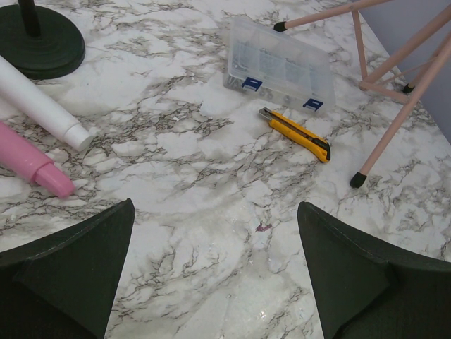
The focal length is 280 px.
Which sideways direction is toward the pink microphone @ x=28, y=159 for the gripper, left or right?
Left
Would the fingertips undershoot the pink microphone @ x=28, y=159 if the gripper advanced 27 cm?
Nope
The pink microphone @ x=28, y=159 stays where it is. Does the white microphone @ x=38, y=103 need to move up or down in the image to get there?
Down
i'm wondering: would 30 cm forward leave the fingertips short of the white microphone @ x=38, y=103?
Nope
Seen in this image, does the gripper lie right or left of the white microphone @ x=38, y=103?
Right
